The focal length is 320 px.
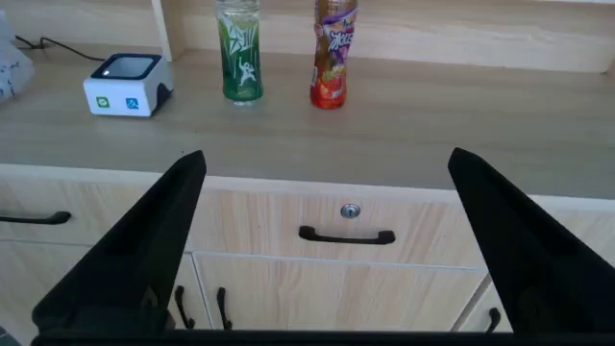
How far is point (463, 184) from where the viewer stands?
0.368 ft

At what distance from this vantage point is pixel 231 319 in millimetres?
459

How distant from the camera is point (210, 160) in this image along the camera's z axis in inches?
13.74

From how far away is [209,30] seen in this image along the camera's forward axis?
0.653 m

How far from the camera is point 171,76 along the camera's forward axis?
1.548 ft

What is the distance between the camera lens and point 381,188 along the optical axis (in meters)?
0.329

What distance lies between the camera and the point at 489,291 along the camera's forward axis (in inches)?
16.40

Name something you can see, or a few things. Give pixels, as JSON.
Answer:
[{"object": "drawer fronts", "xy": [346, 240]}]
